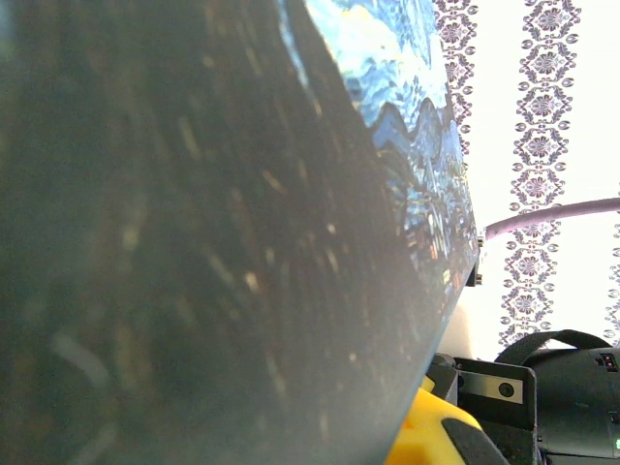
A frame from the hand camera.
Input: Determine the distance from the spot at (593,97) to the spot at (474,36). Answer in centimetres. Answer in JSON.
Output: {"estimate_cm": 19.0}
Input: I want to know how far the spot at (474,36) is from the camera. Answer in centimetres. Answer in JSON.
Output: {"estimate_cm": 58.1}
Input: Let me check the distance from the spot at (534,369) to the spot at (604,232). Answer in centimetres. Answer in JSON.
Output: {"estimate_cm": 44.3}
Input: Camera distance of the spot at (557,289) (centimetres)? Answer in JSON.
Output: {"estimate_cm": 56.5}
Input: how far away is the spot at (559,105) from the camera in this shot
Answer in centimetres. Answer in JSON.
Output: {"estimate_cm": 54.6}
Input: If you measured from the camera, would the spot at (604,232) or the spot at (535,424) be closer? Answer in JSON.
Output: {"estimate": "spot at (535,424)"}
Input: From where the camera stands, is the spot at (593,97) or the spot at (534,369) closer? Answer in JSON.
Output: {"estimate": "spot at (534,369)"}
